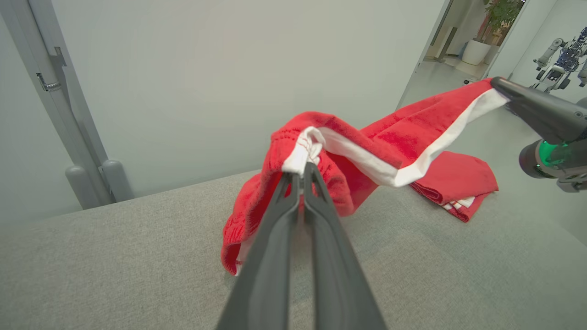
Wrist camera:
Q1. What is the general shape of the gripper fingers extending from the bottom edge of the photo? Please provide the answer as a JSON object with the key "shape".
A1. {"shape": "long and tapered"}

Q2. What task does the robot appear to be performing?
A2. The robot appears to be handling a piece of fabric, possibly in order to fold it.

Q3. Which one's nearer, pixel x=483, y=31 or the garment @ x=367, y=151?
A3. The garment @ x=367, y=151

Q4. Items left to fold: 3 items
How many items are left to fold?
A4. There are 3 items left to fold.

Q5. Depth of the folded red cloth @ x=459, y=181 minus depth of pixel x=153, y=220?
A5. About 11.3 cm

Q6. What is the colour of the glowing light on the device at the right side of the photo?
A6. The glowing light is green.

